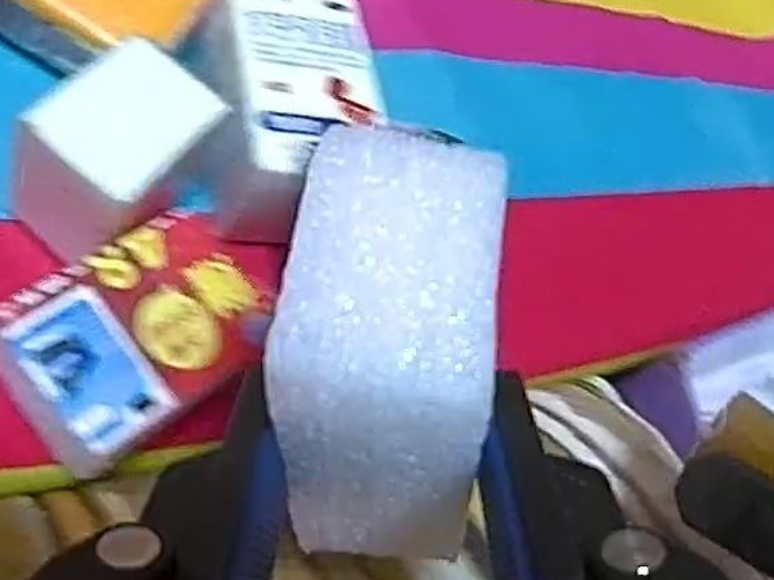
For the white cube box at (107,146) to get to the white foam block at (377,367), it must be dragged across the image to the right.
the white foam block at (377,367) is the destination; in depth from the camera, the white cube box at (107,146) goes closer
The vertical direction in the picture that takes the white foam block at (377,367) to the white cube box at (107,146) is up.
